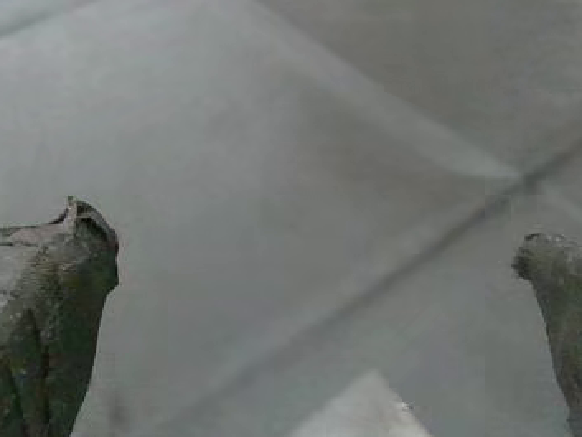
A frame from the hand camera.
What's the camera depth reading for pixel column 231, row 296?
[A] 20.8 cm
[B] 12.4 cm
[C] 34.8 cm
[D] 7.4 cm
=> A
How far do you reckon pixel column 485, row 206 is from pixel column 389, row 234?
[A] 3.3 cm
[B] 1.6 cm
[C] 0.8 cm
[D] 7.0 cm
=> A
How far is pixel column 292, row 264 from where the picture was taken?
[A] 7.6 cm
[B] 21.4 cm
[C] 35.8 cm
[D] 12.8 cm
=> B
